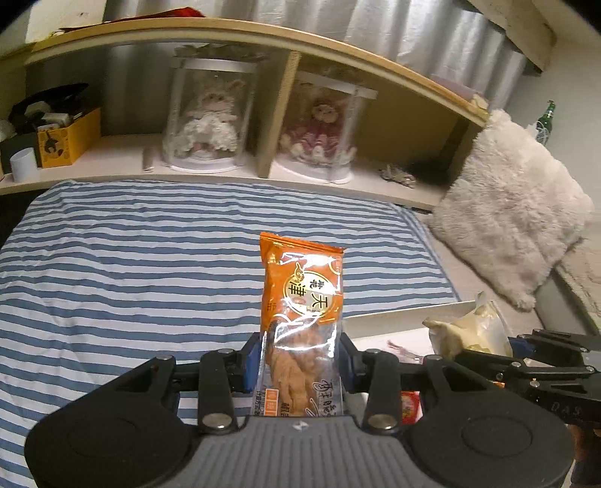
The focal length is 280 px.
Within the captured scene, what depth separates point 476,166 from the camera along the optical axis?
530mm

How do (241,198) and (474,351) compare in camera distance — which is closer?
(474,351)

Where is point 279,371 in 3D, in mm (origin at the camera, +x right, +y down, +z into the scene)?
(-10, 47, 128)

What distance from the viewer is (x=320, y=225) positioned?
0.489 m

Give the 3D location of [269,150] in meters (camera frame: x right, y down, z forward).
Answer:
(-0.057, -0.233, 0.494)

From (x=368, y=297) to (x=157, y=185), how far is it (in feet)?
1.340

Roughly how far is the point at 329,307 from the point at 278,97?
42.7cm

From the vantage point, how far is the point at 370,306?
1.327 ft

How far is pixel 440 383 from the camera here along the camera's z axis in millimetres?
77

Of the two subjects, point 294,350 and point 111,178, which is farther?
point 111,178

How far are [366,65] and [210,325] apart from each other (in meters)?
0.493

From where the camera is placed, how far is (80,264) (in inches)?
11.30

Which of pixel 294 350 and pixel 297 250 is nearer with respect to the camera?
pixel 294 350

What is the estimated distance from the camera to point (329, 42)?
34.6 centimetres

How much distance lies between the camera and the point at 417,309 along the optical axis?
14.40 inches

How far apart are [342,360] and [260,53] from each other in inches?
20.91

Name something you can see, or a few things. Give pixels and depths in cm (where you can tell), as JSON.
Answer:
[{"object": "orange snack packet", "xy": [302, 300], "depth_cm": 15.1}, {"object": "yellow box", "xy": [69, 139]}, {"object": "fluffy white pillow", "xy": [515, 209], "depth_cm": 47.0}, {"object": "headboard shelf", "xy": [226, 38], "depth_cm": 31.4}, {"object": "white box", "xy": [399, 314], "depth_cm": 35.7}, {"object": "blue-and-white striped bedspread", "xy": [131, 263], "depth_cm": 32.3}]

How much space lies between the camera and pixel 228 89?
0.435 m
